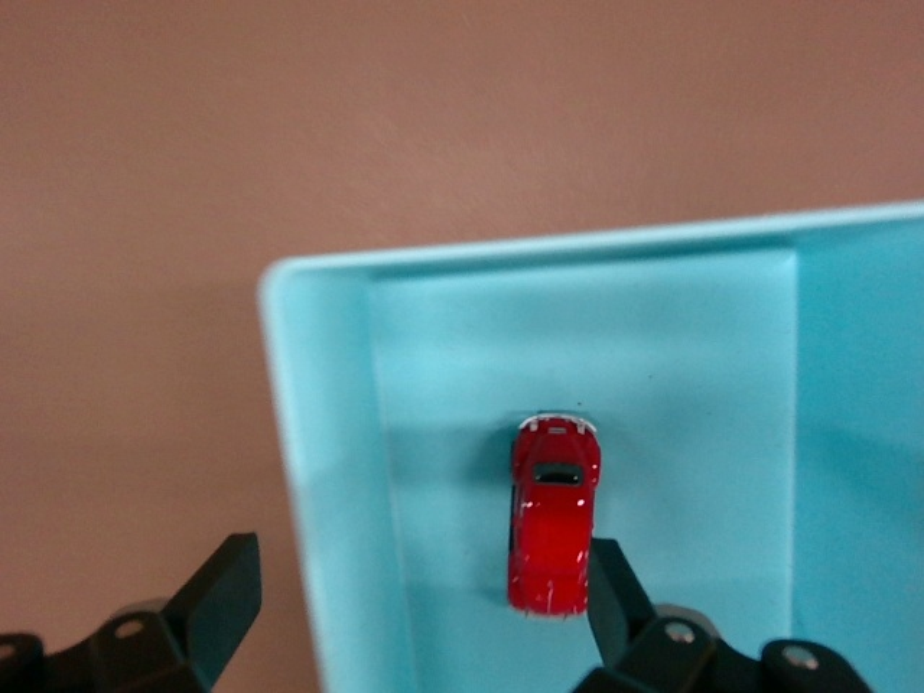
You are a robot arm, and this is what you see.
**Question:** Is the toy located at (556, 448)'s width under 9 centimetres? (Y/N)
**Answer:** Y

**Question:** Give me the direct distance from the blue box located at (739, 357) to the toy located at (556, 448). Round it.
**Answer:** roughly 11 centimetres

**Question:** wondering how long the toy located at (556, 448) is
Round it.
**Answer:** roughly 10 centimetres

**Question:** For this image, determine the depth of the blue box located at (739, 357). Round it.
**Answer:** roughly 29 centimetres

